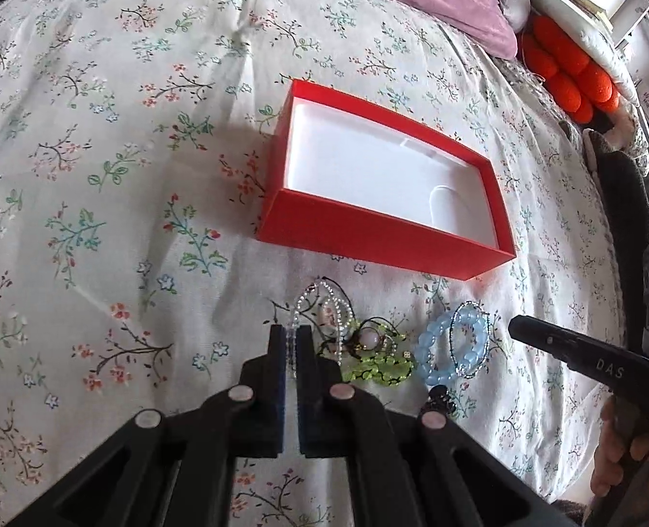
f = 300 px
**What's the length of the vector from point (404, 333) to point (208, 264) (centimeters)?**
13.6

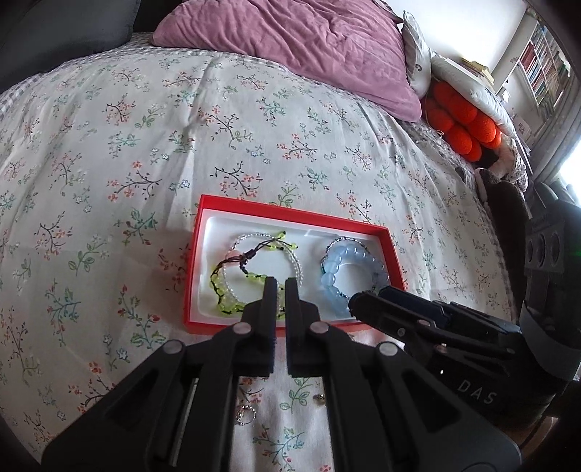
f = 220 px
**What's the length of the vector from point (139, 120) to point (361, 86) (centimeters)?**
54.1

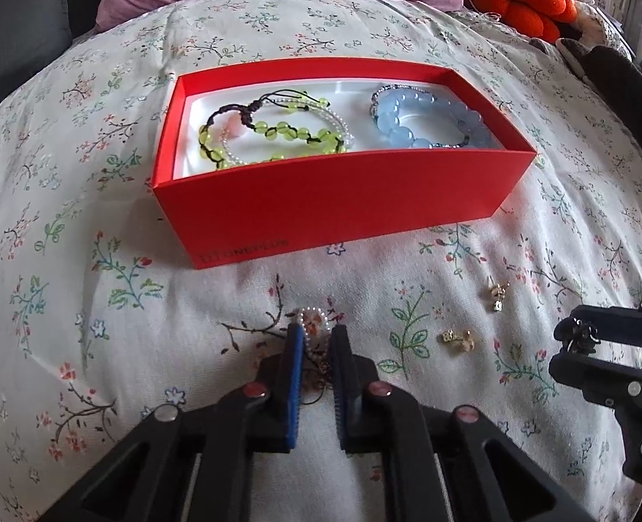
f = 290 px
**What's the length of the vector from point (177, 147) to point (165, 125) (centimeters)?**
1.2

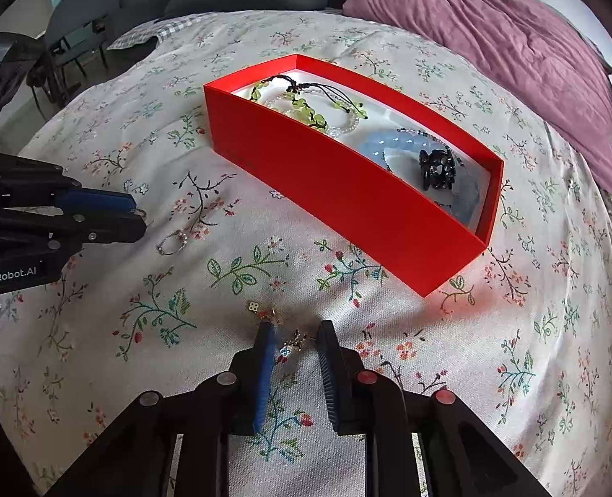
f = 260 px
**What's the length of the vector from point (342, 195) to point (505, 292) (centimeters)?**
13.0

